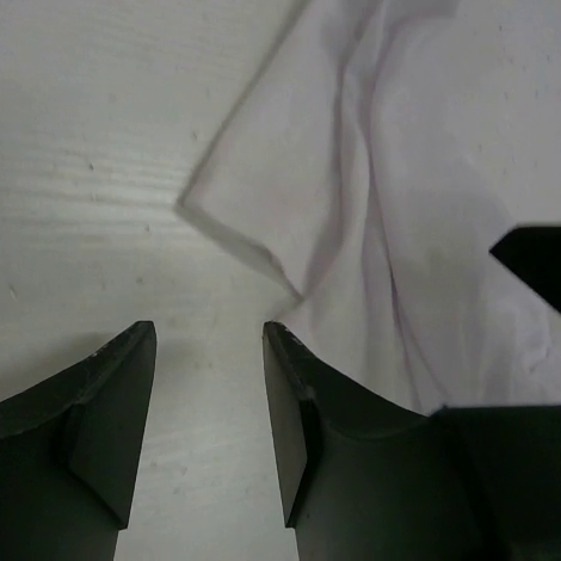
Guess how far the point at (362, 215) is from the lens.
approx. 22.8 centimetres

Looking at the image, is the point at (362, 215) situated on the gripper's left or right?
right

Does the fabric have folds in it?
Yes, the fabric is visibly folded and creased.

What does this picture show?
A wrinkled, pale pinkish cloth lies on a light-coloured surface, with a gripper's dark fingers reaching in from the bottom of the view.

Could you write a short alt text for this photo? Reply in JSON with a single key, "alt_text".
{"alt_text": "Dark gripper fingers above a pale surface with a creased, pinkish-white cloth lying on it"}

